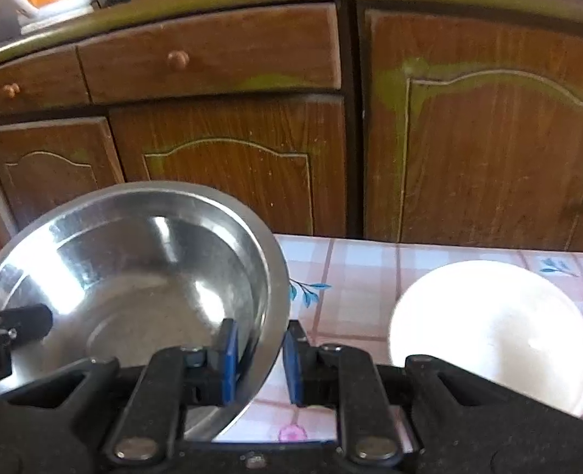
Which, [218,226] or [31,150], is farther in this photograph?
[31,150]

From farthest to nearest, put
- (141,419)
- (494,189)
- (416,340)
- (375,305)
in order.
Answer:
1. (494,189)
2. (375,305)
3. (416,340)
4. (141,419)

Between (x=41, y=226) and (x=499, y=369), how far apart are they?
320mm

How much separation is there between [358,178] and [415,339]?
1.123 feet

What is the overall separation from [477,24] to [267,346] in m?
0.435

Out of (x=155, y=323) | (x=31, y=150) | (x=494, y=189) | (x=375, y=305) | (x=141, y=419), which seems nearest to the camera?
(x=141, y=419)

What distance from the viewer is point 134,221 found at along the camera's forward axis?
0.659ft

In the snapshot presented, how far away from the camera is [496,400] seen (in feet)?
0.226

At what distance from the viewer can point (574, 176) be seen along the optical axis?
452 millimetres

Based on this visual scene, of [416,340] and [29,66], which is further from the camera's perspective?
[29,66]

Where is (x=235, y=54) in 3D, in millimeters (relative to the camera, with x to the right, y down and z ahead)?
(-64, -221, 458)

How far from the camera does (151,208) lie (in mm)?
200

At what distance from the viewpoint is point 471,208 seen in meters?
0.525

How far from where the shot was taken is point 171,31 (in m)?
0.453

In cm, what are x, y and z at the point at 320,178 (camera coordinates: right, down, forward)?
(4.2, -8.2, 57.8)

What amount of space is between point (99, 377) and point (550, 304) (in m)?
0.302

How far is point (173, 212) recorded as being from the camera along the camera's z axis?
19.9 centimetres

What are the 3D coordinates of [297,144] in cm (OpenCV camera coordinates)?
(1.0, -12.7, 55.1)

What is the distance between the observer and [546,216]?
49.6 cm

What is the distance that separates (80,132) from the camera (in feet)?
1.977

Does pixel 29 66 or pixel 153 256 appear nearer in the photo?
pixel 153 256

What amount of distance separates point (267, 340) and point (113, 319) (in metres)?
0.096

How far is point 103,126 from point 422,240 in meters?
0.524
